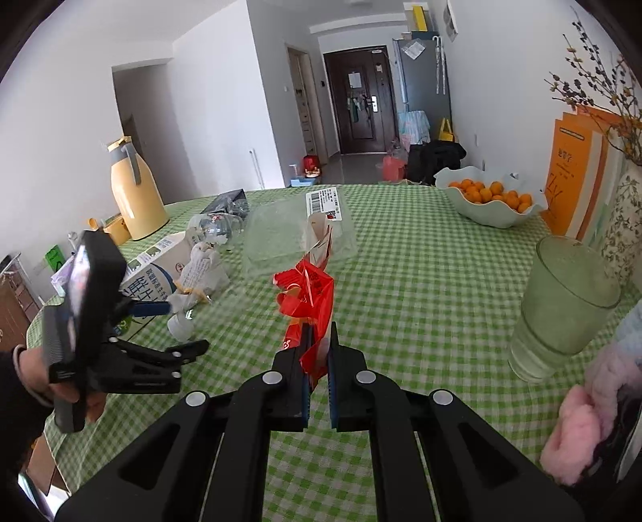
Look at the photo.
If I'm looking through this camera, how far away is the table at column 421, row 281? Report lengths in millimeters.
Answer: 287 mm
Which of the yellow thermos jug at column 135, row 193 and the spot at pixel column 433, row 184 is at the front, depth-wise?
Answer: the yellow thermos jug at column 135, row 193
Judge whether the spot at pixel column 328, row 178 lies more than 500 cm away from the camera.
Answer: no
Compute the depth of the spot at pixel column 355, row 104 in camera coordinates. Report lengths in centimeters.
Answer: 425.6 cm
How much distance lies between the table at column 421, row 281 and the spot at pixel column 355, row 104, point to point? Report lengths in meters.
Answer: 5.203 m
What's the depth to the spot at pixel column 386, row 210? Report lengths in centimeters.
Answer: 46.6 cm
